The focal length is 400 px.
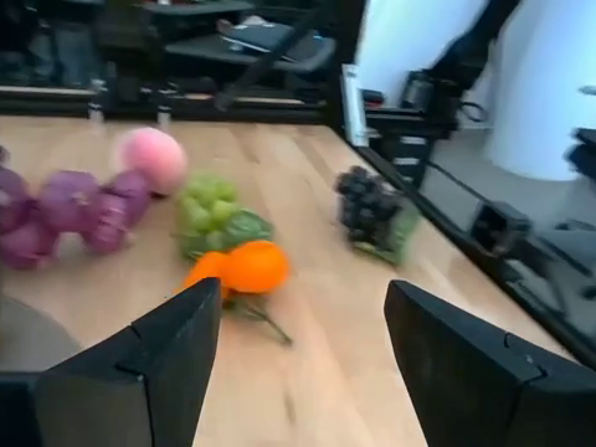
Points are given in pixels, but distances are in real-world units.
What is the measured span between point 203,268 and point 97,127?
459mm

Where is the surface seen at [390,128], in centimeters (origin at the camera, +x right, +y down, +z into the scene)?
(17.9, -18.6, 80.4)

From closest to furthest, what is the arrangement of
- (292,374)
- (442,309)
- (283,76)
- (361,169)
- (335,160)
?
(442,309) < (292,374) < (361,169) < (335,160) < (283,76)

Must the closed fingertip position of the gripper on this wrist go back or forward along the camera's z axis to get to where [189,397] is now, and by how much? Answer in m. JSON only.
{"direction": "back", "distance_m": 0.032}

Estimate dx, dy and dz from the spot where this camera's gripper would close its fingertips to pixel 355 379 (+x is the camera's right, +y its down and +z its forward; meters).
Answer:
(0.036, 0.085, 0.164)

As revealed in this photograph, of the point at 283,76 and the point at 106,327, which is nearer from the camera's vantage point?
the point at 106,327

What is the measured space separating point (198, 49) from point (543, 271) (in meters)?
0.906

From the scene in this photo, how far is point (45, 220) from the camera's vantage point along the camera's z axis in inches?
11.50

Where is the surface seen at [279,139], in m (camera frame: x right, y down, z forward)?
(-0.032, -0.141, 0.680)

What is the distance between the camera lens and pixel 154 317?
0.077 meters

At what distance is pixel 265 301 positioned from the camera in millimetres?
323

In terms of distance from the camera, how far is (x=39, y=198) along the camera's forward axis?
286 mm

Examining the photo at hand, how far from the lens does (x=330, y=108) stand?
761 millimetres

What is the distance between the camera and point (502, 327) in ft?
1.125

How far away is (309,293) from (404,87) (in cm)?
365.5

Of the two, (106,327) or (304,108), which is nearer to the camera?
(106,327)

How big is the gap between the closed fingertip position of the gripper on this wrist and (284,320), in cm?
20.9

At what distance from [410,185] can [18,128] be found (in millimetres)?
590

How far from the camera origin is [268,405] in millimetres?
245

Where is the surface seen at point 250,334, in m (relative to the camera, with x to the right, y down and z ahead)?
(-0.036, 0.082, 0.293)

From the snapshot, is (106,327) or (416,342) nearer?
(416,342)

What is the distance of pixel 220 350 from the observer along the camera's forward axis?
0.276m

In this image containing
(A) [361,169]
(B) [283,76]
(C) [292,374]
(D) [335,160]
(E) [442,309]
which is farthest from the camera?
(B) [283,76]

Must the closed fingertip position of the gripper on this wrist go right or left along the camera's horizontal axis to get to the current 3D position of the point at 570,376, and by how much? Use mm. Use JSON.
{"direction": "right", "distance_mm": 38}

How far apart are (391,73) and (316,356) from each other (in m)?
3.682

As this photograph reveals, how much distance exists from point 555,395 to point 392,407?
0.226 meters

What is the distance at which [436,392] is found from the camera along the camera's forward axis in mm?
83
